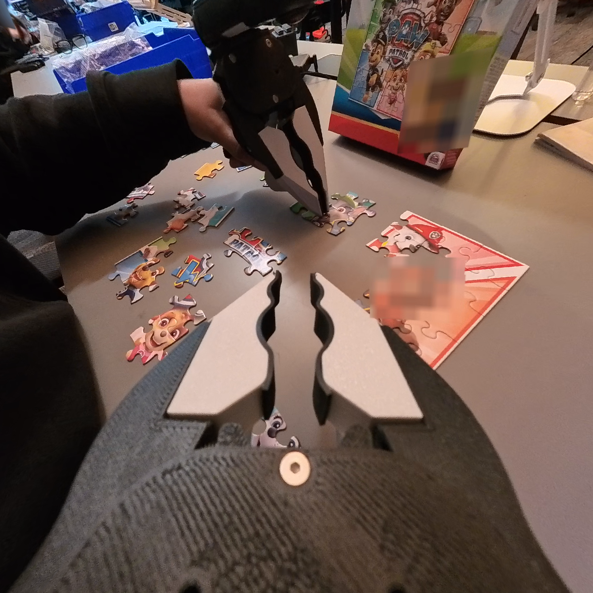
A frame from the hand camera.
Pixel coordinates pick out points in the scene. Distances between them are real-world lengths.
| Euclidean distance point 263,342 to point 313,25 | 321.5 cm. |
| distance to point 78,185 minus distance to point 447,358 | 10.9 cm. |
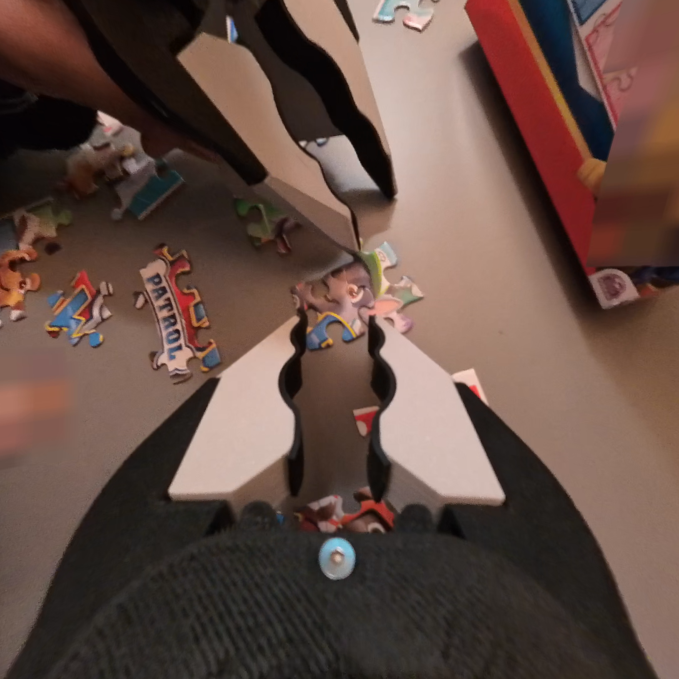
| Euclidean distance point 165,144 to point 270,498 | 15.9 cm. |
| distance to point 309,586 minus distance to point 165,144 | -9.8 cm. |
